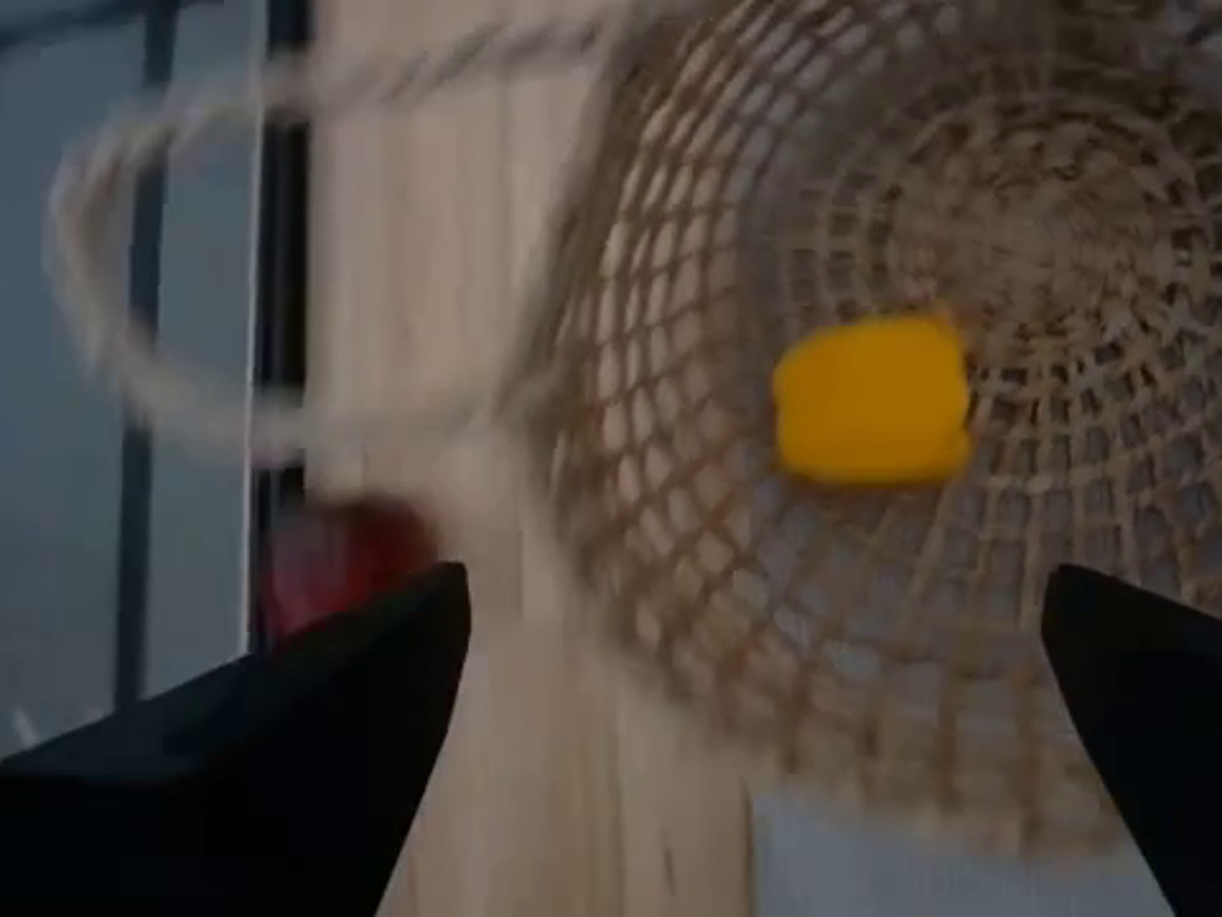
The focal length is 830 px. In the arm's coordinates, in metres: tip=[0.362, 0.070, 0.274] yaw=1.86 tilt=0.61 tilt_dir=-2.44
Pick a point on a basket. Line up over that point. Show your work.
Basket: pixel (1164, 187)
Where the gripper would land: (891, 629)
Offset right in the image ≈ 0.132 m
Offset up in the image ≈ 0.195 m
Image right, in the arm's axes = (cos(yaw), sin(yaw)) = (cos(1.86), sin(1.86)) = (-0.285, 0.958)
Image up, in the arm's axes = (-sin(yaw), cos(yaw)) = (-0.958, -0.285)
Move = offset right × image right + offset up × image up = 0.132 × (-0.285, 0.958) + 0.195 × (-0.958, -0.285) = (-0.224, 0.071) m
New position = tip + move = (0.362, 0.070) + (-0.224, 0.071) = (0.138, 0.141) m
Distance to move = √((-0.224)² + 0.071²) = 0.235 m
Lined up already (within 0.02 m)? 0.235 ≥ 0.02, so no
